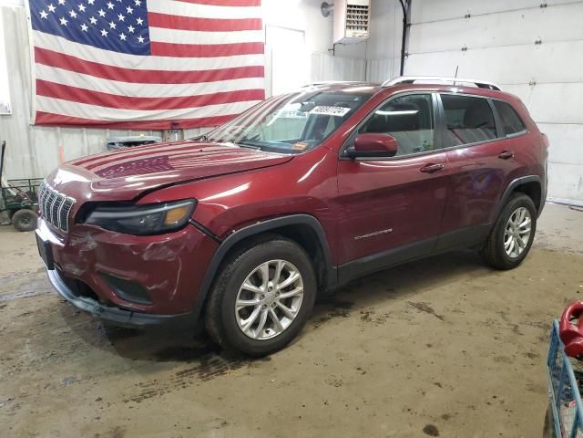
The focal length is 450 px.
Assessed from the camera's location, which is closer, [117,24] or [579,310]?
[579,310]

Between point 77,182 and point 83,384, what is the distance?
3.56 feet

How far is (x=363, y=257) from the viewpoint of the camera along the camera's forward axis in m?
2.94

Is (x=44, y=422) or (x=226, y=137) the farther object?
(x=226, y=137)

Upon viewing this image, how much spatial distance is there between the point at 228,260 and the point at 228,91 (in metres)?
5.44

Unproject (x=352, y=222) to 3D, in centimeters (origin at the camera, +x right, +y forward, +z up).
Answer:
(38, 280, -2)

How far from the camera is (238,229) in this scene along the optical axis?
2336 mm

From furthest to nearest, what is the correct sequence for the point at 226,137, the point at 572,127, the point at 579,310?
1. the point at 572,127
2. the point at 226,137
3. the point at 579,310

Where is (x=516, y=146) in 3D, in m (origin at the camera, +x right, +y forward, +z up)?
(1.92, 3.79, 0.62)

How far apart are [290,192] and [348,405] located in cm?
116

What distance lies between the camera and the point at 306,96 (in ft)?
11.1

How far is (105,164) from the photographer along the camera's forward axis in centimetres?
267

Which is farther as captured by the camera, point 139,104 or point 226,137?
point 139,104

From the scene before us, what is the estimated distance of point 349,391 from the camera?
2.35 meters

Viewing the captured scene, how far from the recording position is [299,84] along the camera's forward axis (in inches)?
336

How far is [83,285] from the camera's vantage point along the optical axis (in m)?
2.38

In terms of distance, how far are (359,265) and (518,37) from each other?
21.5 ft

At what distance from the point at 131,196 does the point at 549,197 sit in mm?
7624

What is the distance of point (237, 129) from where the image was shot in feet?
11.4

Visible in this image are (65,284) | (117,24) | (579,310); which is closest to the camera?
(579,310)

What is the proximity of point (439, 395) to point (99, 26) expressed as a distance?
6.02 meters

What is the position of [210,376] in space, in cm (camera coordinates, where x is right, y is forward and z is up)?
(-45, 246, -87)

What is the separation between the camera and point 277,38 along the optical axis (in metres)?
8.03
